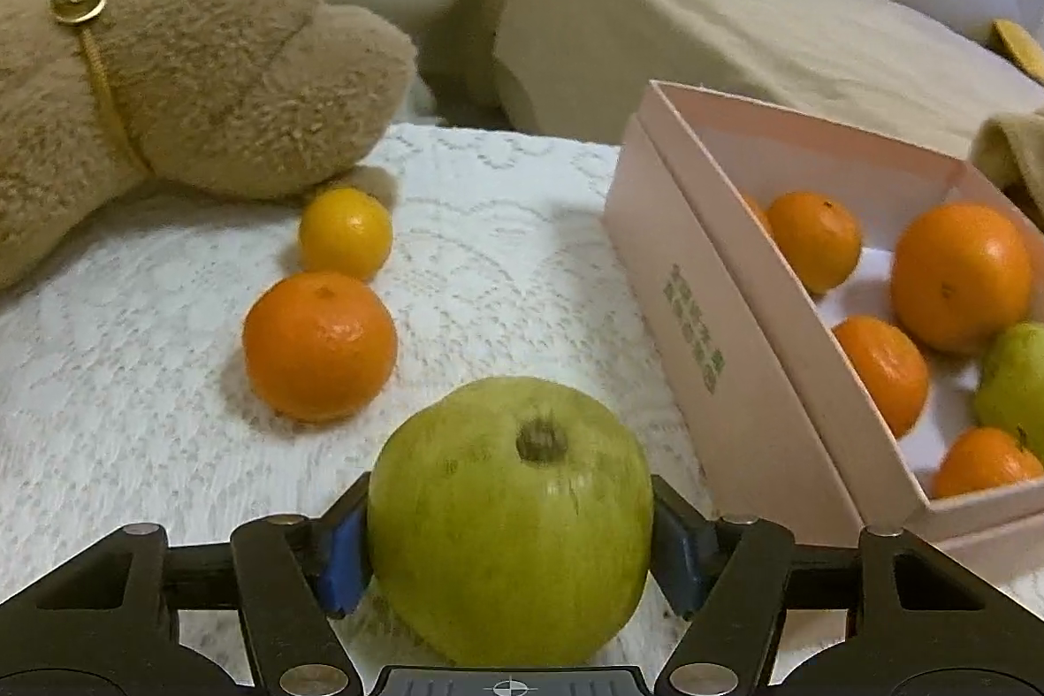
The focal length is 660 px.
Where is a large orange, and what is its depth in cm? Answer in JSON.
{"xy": [321, 338], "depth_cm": 16.4}
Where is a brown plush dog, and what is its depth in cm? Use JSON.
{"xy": [194, 58], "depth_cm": 17.8}
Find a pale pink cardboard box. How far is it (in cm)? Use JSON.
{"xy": [793, 441], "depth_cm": 14.6}
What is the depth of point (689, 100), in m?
0.246
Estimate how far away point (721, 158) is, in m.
0.267
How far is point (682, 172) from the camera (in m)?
0.210
